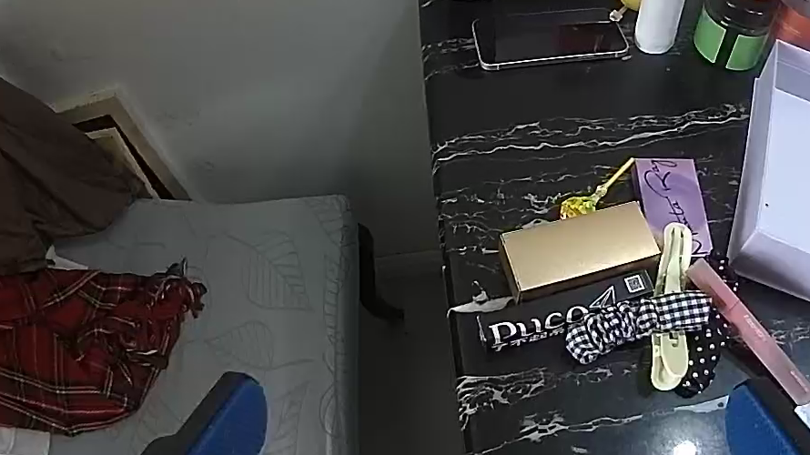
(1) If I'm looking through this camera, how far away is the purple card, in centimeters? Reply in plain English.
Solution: 41.2 cm or so.
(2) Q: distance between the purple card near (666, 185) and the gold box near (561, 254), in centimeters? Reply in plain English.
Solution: About 11.4 cm, straight-line.
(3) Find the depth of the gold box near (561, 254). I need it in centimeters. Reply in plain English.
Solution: I'd say 36.0 cm.
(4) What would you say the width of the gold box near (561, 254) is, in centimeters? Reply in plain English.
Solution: That'd be about 4.4 cm.
